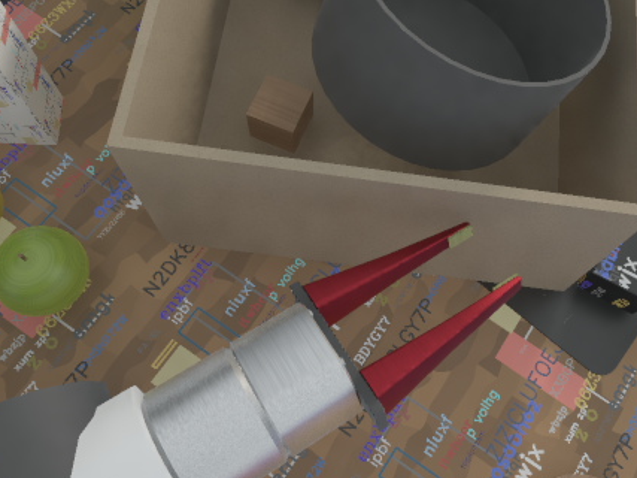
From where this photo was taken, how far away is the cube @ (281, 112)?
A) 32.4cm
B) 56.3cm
B)
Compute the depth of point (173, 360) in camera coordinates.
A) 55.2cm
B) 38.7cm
A)
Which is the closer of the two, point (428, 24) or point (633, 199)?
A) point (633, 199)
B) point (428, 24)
A)
